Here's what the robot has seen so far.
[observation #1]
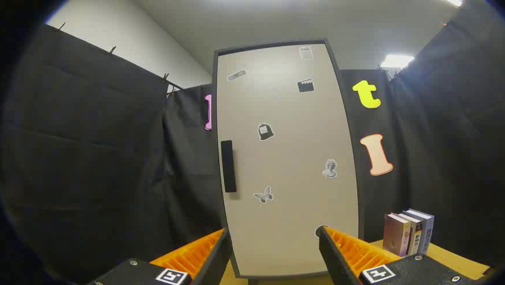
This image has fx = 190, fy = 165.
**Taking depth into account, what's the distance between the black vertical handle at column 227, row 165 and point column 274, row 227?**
0.212 m.

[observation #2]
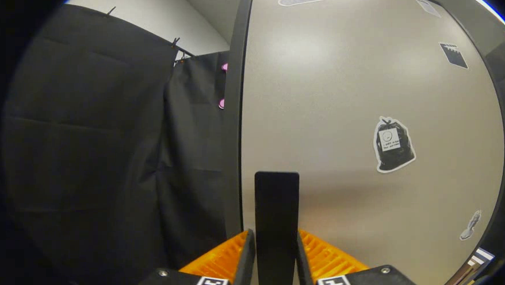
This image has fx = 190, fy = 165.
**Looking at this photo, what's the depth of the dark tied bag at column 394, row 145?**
0.125 m.

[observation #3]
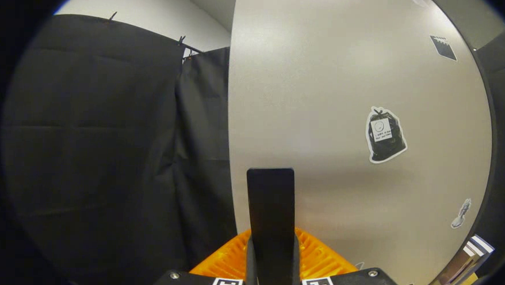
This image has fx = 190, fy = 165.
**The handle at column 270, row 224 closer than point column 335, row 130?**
Yes.

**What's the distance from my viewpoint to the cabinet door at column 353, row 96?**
0.127 m.

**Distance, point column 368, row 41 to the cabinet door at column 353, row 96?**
0.068 m.

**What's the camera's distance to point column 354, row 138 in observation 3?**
0.127 m.

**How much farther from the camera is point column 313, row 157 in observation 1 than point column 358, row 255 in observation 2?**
0.311 m.

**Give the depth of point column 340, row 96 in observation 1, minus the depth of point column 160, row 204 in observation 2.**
-0.393 m.

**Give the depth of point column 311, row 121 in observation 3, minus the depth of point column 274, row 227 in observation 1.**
-0.280 m.

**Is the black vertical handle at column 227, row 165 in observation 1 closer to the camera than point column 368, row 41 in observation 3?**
No.

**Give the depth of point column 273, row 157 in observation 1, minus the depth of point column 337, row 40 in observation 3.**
0.329 m.

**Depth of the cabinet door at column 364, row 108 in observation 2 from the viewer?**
0.135 m.

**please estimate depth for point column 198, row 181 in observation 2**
0.831 m.

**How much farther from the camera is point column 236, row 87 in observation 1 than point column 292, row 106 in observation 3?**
0.381 m.

